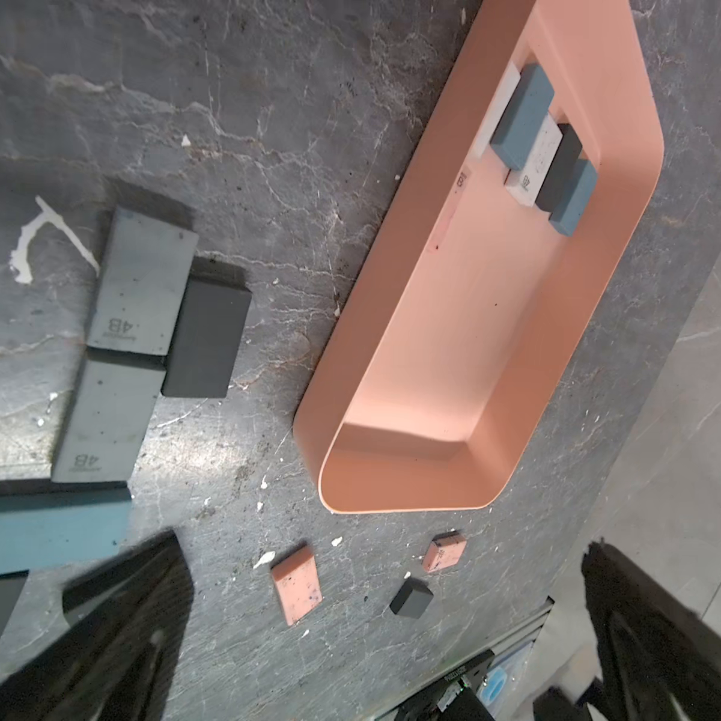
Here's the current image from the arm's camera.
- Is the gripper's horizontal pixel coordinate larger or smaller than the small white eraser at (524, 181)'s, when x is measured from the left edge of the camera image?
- smaller
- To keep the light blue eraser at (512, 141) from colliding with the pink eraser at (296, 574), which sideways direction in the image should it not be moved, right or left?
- left
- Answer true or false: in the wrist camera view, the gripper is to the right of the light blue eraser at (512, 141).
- false
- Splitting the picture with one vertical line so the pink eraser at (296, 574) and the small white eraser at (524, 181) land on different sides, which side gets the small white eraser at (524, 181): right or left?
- right
